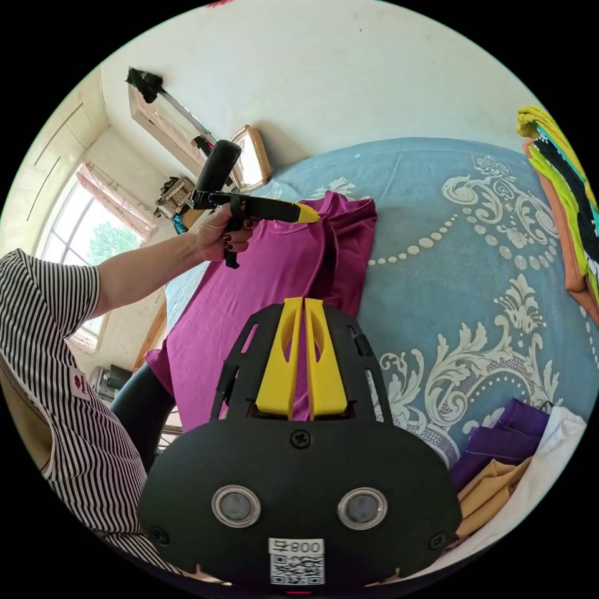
1. How do the spot at 342,301 and the spot at 339,161 compare, which is closer to the camera?
The spot at 342,301
2. In this picture, how far from the camera is the spot at 321,153?
77.1 cm
3. Where along the depth axis is the spot at 409,221, counting from the camera?
26.7 cm
4. Is the spot at 229,301 more distant from the camera than 63 cm?
No
5. How far is the spot at 166,362 from me, looking through this camera?
54.0 cm
6. Estimate the distance from the camera to the spot at 359,157.
49.2 cm
7. If I drew a straight line from the spot at 409,221 to the spot at 166,362, how long would it be?
85.2 cm
